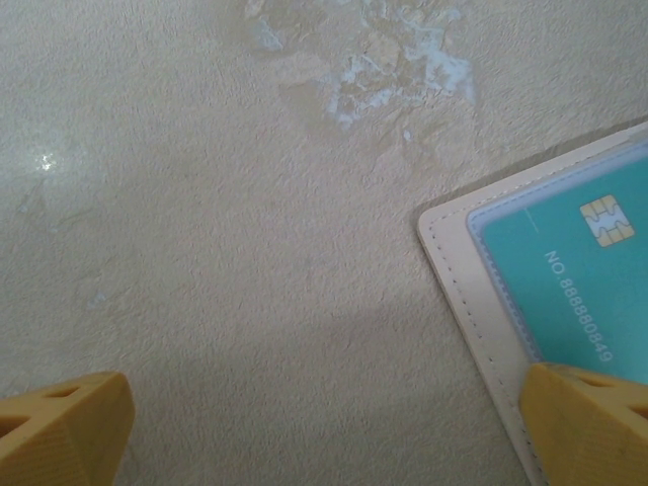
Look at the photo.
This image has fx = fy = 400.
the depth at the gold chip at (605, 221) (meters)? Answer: 0.098 metres
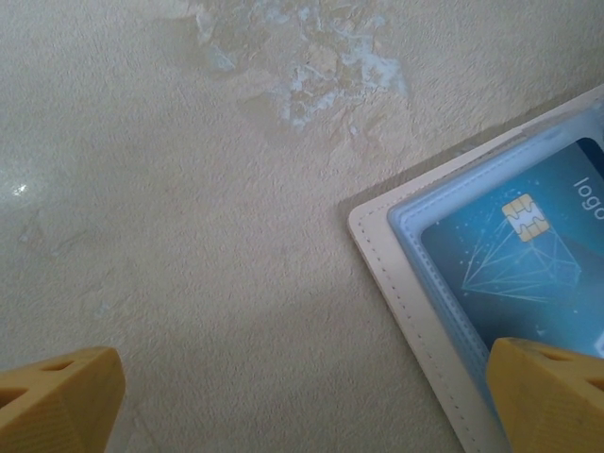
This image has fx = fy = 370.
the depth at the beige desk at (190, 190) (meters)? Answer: 0.117 metres
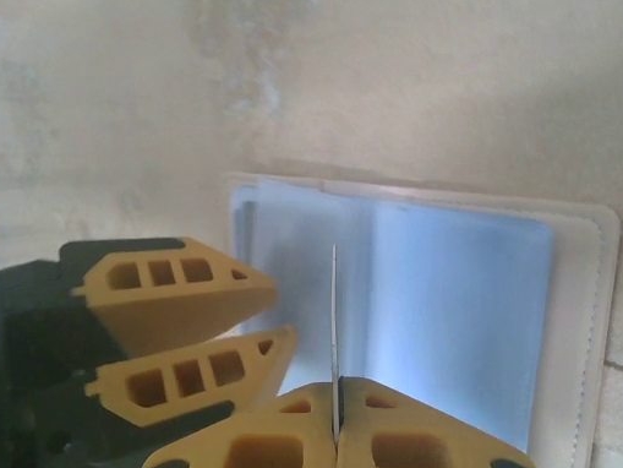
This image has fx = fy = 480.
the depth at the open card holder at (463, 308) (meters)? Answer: 0.146 metres
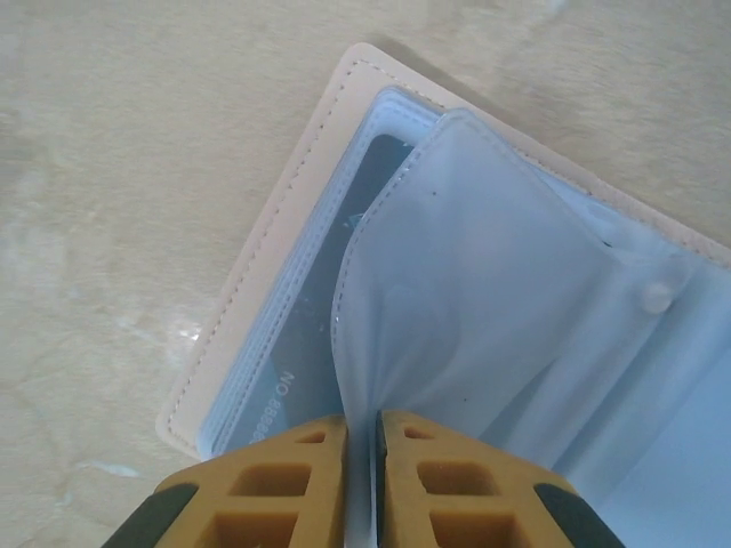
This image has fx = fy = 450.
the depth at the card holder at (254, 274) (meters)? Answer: 0.111 metres
